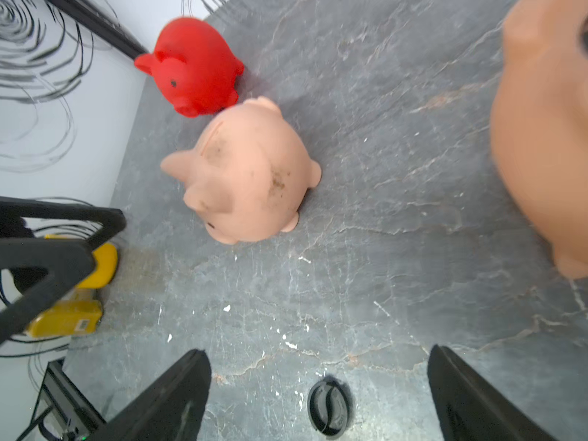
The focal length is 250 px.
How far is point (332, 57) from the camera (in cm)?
28.6
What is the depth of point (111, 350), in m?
0.407
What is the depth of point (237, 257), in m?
0.295
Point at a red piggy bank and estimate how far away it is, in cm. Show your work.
Position in the image: (194, 68)
Opposite edges: (165, 96), (225, 42)
Size in pixels = √((225 − 165)² + (96 − 42)²) = 81 px
Actual size ≈ 10.9 cm
Depth = focal length × actual size / size in pixels = 250 × 10.9 / 81 = 33.6 cm
